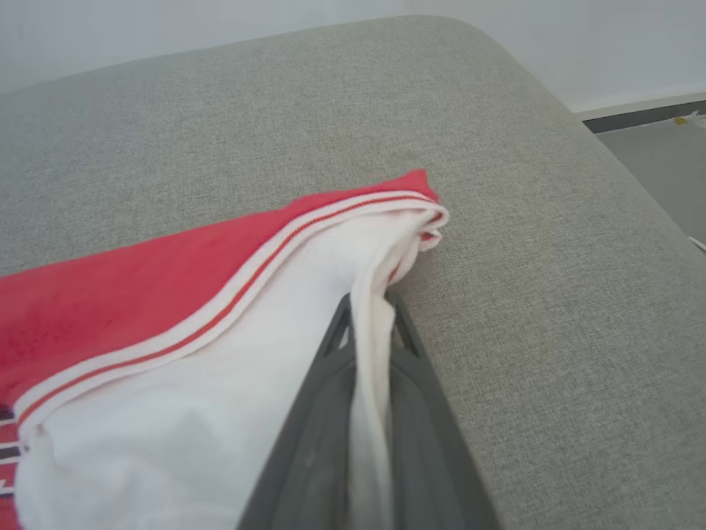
Along the camera's viewing axis, the spot at pixel <73, 236> is 19 centimeters out.
In the real scene, the spot at pixel <398, 82> and the spot at pixel <640, 436> are separated by 25 centimeters, point to point.
From the look of it, the spot at pixel <546, 235> is 18 centimeters from the camera.
The distance of the spot at pixel <653, 136> from the spot at pixel <73, 236> is about 108 centimeters.
